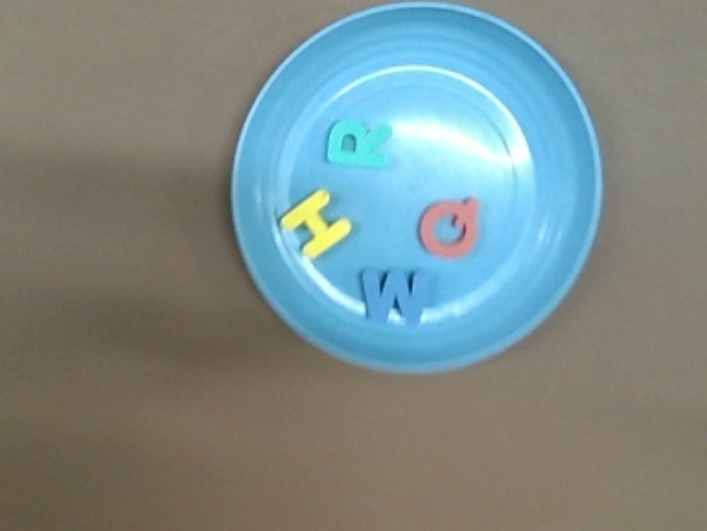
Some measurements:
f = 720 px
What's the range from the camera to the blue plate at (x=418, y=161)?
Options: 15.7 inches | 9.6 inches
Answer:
15.7 inches
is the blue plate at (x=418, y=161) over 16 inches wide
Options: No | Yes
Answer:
No
